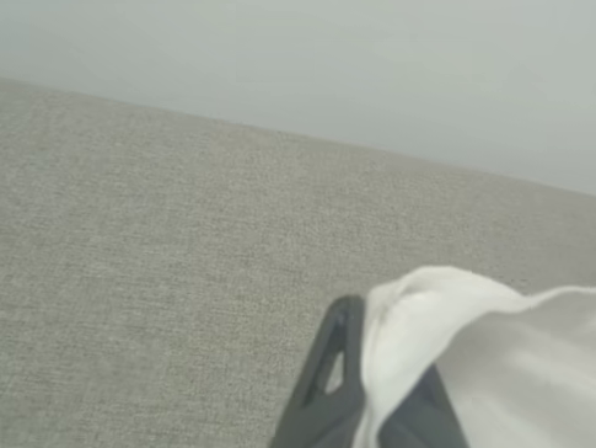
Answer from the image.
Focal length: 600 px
I need to know which of point 146,120 and point 171,347 is farther from the camera. Format: JSON
=> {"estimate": "point 146,120"}
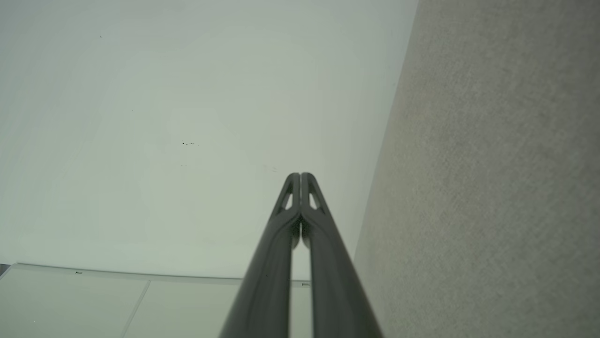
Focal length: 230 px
I need to know which of point 354,92 and point 94,184 is farther from the camera. Format: JSON
=> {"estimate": "point 94,184"}
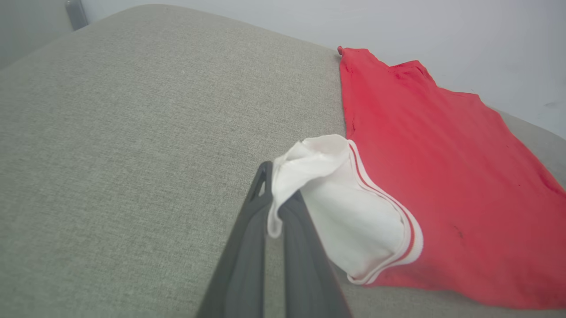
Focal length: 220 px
I need to know which of point 296,23 and point 75,195 is farther from the camera. Format: JSON
=> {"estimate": "point 296,23"}
